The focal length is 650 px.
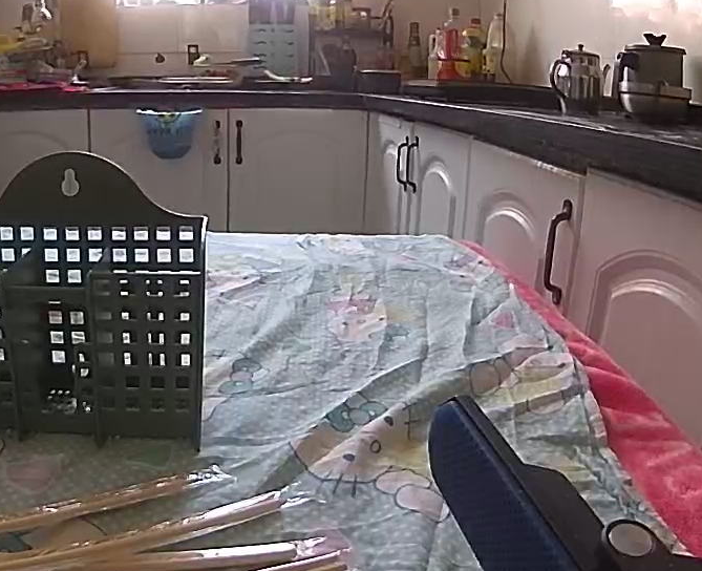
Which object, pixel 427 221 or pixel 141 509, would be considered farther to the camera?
pixel 427 221

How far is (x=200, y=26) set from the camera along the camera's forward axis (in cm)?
220.4

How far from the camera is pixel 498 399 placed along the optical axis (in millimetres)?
448

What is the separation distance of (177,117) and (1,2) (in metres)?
1.054

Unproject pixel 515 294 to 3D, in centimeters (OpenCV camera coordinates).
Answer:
(17.0, 1.1, 64.5)

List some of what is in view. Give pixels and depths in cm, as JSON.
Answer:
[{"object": "pink towel", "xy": [688, 509], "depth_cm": 31.9}]

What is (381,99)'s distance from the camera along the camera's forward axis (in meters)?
1.627

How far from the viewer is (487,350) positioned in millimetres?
519

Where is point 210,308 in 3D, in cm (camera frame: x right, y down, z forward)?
(-12.7, 2.1, 57.4)

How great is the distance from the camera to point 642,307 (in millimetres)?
639

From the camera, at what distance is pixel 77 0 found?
204.9 cm

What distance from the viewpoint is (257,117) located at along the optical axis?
1.798m

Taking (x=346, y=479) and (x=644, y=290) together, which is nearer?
(x=346, y=479)

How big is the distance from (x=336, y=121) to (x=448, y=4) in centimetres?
84.9

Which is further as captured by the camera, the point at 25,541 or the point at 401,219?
the point at 401,219

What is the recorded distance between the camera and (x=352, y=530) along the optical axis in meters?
0.308

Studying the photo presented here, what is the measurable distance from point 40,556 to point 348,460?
0.180 meters

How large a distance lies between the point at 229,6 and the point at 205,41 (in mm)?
162
